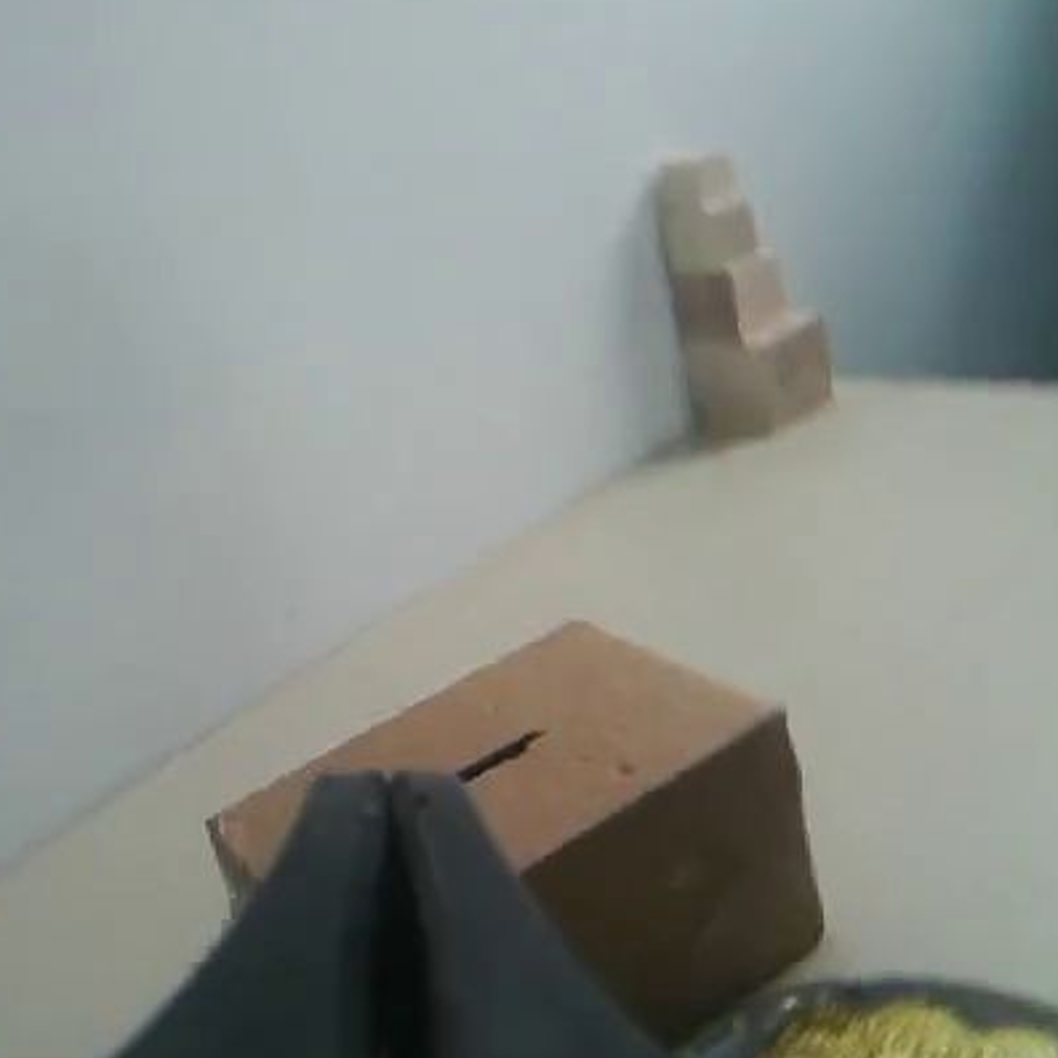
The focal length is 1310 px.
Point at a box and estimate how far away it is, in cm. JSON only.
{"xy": [638, 784], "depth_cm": 47.0}
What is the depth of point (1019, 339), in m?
1.455
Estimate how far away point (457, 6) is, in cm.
86.4
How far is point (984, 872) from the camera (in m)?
0.534
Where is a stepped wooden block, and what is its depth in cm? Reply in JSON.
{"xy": [755, 385], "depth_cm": 104.5}
